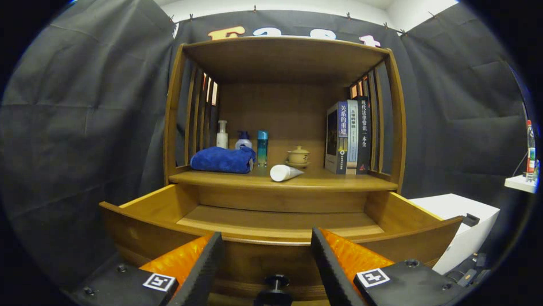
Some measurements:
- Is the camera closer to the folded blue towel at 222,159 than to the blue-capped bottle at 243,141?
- yes
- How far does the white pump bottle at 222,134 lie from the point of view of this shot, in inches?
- 27.5 in
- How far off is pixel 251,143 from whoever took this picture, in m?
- 0.704 m
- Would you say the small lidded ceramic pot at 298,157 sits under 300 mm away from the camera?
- no
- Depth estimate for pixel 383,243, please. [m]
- 0.150 m
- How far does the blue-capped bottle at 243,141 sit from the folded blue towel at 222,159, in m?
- 0.202 m
